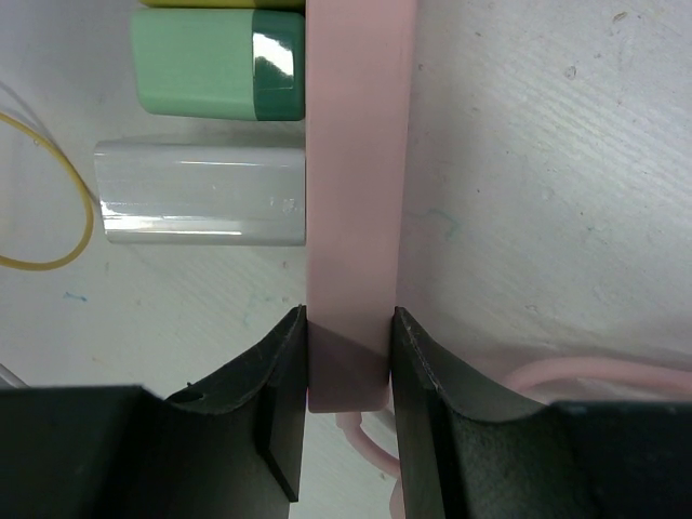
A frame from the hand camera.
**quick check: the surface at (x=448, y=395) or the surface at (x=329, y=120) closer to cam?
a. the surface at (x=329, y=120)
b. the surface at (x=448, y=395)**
b. the surface at (x=448, y=395)

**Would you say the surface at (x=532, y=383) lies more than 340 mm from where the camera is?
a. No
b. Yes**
a. No

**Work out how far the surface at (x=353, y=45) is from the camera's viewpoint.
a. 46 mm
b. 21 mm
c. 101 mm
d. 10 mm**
c. 101 mm

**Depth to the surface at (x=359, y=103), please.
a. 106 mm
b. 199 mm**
a. 106 mm

